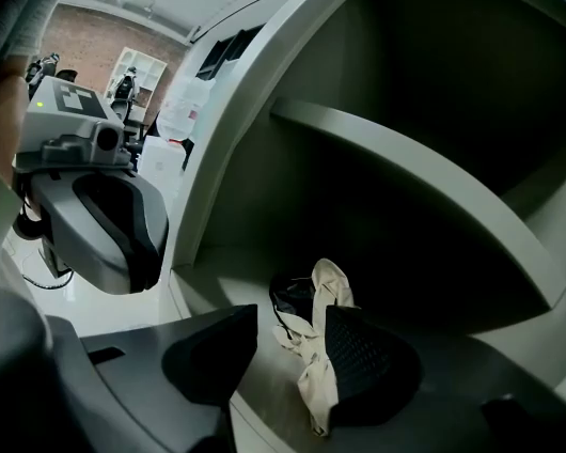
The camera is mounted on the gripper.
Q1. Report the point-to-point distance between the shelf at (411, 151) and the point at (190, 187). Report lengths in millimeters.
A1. 160

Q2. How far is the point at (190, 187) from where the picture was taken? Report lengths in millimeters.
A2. 121

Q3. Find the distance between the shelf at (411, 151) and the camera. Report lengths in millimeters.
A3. 76

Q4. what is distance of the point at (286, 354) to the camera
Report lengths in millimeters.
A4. 133

